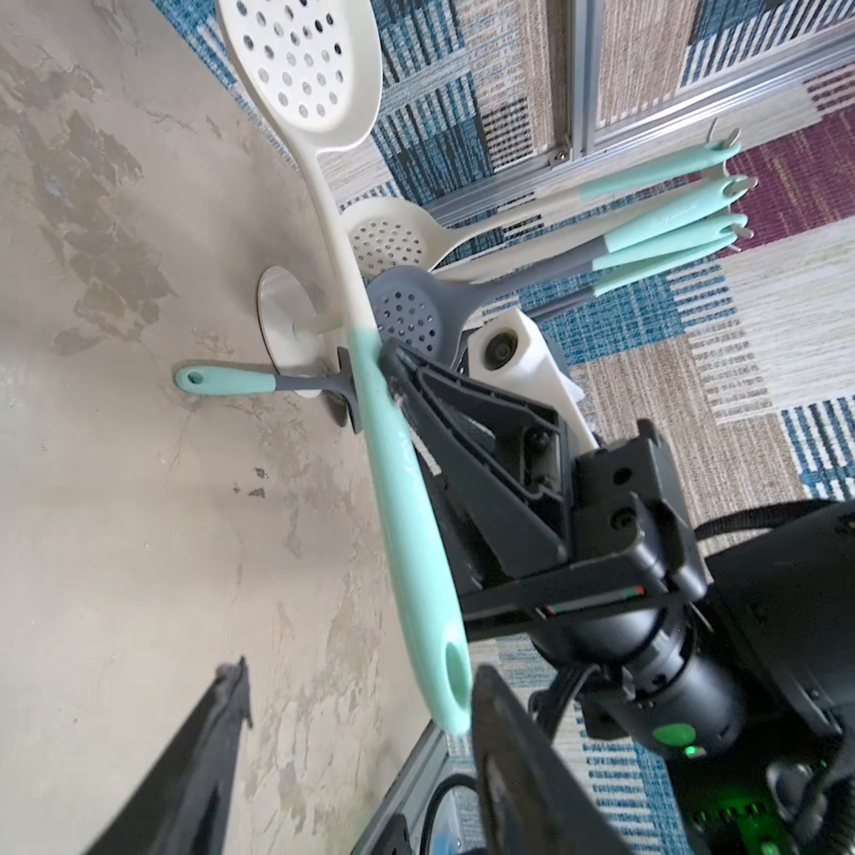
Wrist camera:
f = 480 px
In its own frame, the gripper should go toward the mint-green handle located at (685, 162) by 24 cm right and 8 cm up.
